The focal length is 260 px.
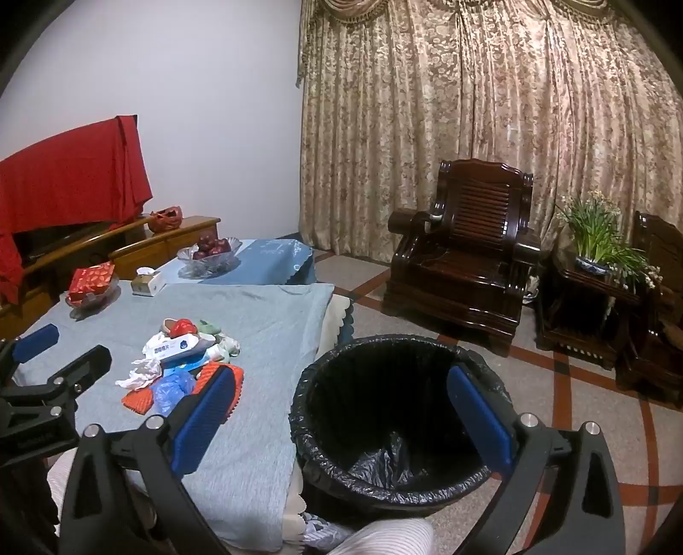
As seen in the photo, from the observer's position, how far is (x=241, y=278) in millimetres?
868

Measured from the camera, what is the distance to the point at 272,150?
2.292 m

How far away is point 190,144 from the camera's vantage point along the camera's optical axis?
1.607 m

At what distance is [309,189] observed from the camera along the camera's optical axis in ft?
8.808

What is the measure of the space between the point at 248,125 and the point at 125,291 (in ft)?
6.408

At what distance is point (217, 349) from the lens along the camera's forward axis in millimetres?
427

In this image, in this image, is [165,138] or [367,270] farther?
[367,270]

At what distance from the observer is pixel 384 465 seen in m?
0.498

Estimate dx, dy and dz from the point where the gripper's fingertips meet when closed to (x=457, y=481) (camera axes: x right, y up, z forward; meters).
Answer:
(0.135, -0.186, 0.096)

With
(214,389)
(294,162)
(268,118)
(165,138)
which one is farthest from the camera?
(294,162)

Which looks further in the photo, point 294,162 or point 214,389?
point 294,162

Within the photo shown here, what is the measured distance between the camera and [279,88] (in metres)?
2.061

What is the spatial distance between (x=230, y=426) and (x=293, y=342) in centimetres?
22.2

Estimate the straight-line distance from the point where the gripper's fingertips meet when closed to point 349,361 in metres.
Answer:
0.362

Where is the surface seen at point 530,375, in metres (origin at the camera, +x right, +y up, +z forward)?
(0.954, -0.421, 1.020)

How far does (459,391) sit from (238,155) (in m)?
2.501

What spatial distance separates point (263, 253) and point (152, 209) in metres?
1.238

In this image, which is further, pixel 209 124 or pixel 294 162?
pixel 294 162

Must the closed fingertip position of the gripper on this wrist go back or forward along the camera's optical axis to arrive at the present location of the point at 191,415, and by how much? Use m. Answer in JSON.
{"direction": "back", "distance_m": 0.052}

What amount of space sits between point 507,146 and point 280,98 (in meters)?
2.183

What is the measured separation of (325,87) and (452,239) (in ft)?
6.589

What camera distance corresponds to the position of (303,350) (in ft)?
1.574

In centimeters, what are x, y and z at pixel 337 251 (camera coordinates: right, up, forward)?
(-4.3, 41.1, 270.8)

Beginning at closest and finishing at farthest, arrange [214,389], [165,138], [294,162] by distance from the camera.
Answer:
[214,389] → [165,138] → [294,162]

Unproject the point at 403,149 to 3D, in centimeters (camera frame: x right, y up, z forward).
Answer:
(53.2, 121.7, 198.0)

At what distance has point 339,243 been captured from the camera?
105.35 inches

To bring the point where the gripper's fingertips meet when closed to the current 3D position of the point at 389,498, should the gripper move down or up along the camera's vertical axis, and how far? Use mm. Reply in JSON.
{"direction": "down", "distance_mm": 191}
